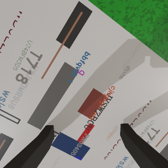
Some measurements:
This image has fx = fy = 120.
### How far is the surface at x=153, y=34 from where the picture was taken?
Roughly 114 mm

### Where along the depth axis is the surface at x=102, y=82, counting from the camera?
Roughly 123 mm

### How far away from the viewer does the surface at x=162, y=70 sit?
Roughly 122 mm

